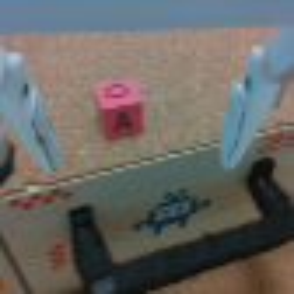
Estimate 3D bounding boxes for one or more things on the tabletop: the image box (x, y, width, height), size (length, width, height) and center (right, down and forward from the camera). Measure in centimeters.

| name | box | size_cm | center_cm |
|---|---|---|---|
| pink letter cube | [94, 77, 50, 63] | [3.7, 3.6, 3.6] | [-2.5, -3.3, 32.3] |

